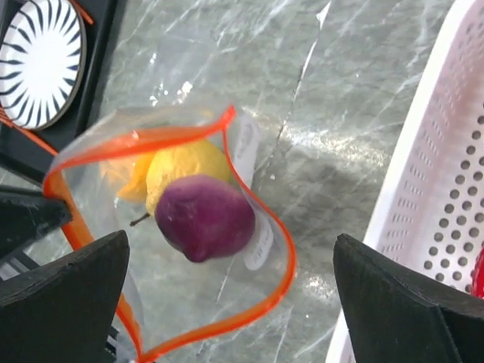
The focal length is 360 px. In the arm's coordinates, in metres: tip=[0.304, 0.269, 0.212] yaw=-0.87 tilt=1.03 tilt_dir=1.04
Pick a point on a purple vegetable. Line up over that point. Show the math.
Purple vegetable: pixel (204, 217)
Going straight down, the gripper lands at: (346, 231)
Offset right in the image ~ -0.061 m
Offset up in the image ~ 0.012 m
Image right, in the arm's axes = (cos(yaw), sin(yaw)) = (cos(-0.87), sin(-0.87)) = (0.645, -0.764)
Image up, in the arm's axes = (-sin(yaw), cos(yaw)) = (0.764, 0.645)
Move = offset right * image right + offset up * image up = -0.061 * (0.645, -0.764) + 0.012 * (0.764, 0.645) = (-0.030, 0.054) m
Target = tip + move = (0.304, 0.269) + (-0.030, 0.054) = (0.274, 0.323) m
Distance to move = sqrt((-0.030)**2 + 0.054**2) = 0.062 m
Lined up before moving (within 0.02 m)? 0.062 >= 0.02, so no
